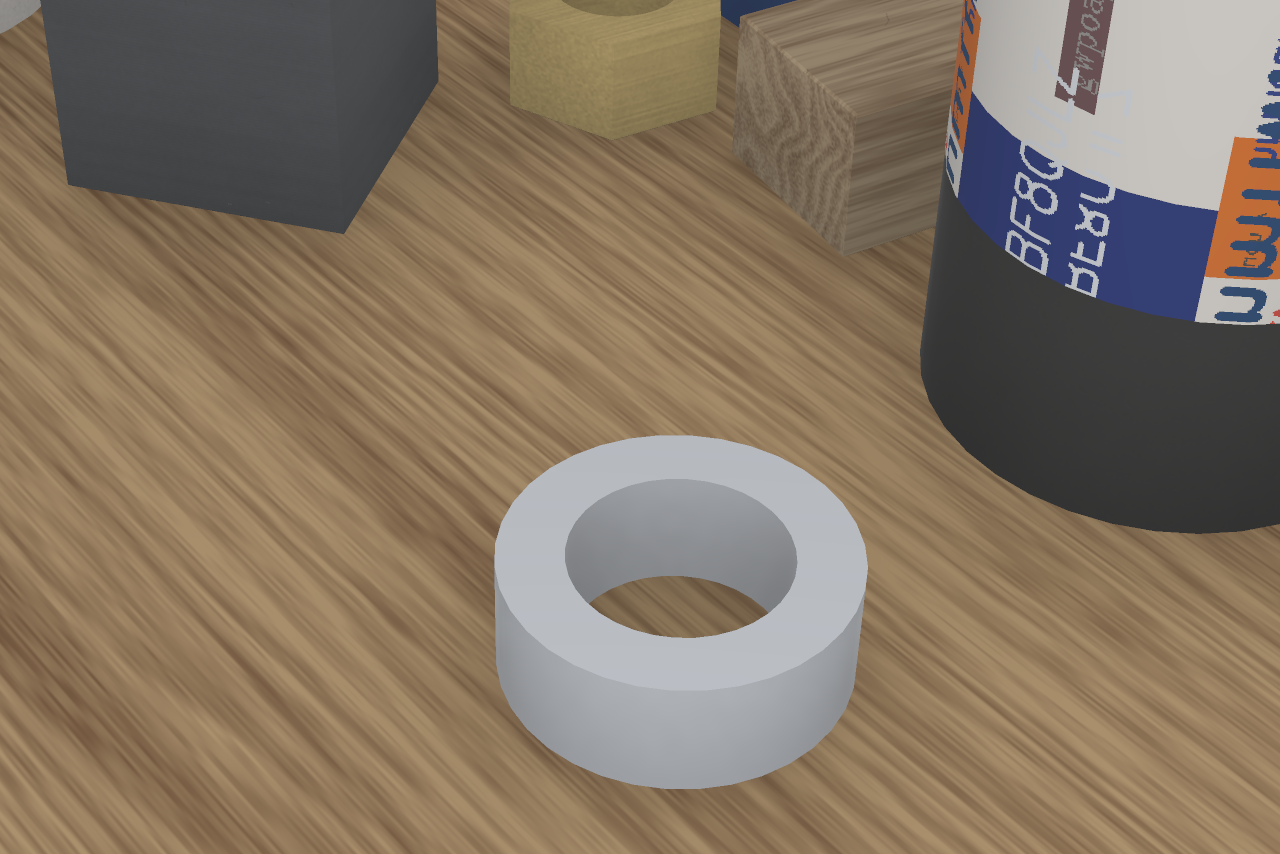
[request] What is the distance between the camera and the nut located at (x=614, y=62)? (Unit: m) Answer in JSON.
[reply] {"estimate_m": 0.437}
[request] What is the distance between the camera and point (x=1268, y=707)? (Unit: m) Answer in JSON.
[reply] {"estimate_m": 0.342}
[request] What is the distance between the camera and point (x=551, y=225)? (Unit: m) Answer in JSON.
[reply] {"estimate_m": 0.427}
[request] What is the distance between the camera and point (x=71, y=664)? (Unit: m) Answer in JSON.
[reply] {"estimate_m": 0.343}
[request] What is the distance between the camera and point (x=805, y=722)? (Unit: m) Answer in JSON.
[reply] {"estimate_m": 0.329}
